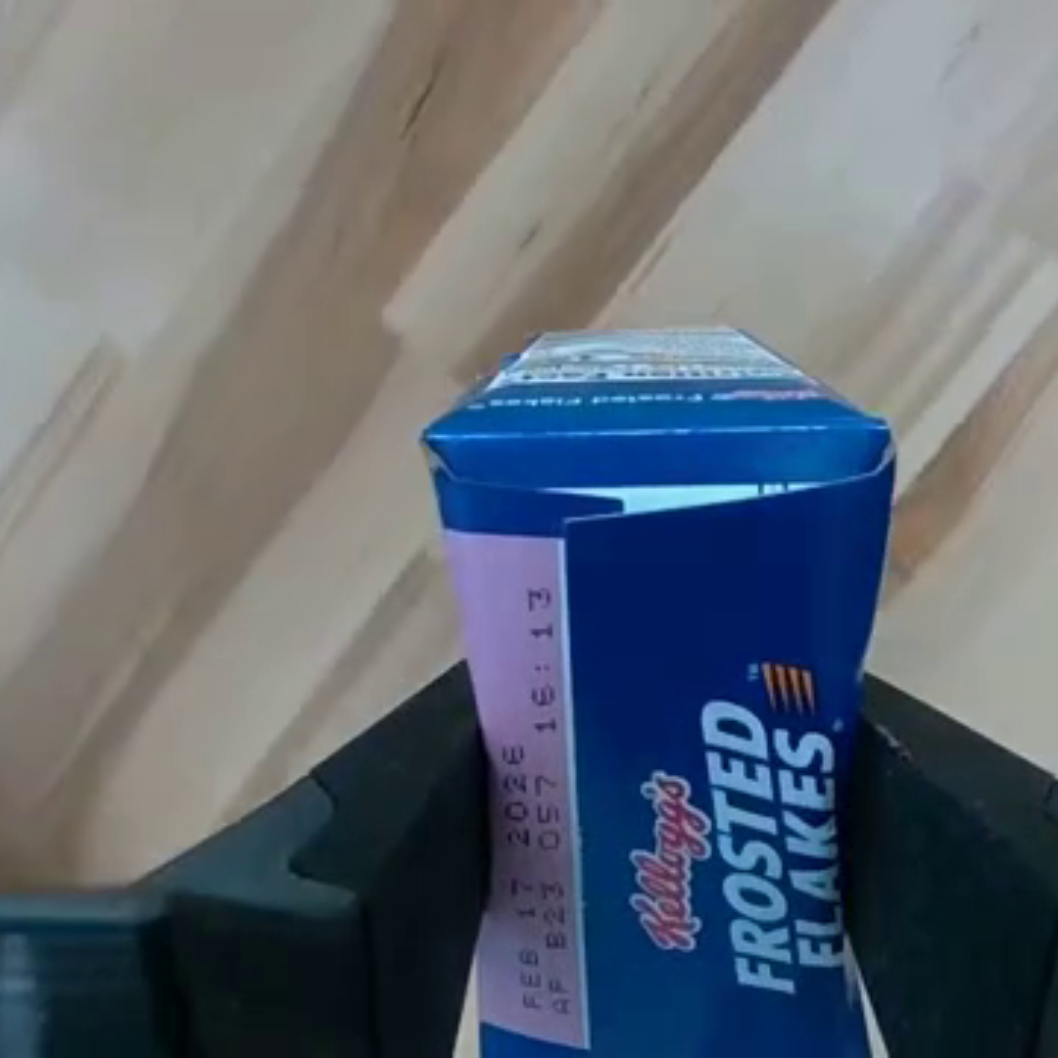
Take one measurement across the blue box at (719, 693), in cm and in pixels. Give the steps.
True size ≈ 3.5 cm
Opposite edges: (474, 693), (859, 693)
Apparent size = 859 - 474 = 385 px
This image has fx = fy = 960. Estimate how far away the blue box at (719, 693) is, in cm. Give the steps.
Distance from the camera = focal length * true size / apparent size = 960 * 3.5 / 385 = 8.7 cm
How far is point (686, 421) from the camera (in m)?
0.083
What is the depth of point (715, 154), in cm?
23.4
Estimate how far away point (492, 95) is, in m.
0.235
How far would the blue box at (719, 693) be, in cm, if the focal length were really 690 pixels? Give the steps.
Distance from the camera = focal length * true size / apparent size = 690 * 3.5 / 385 = 6.3 cm
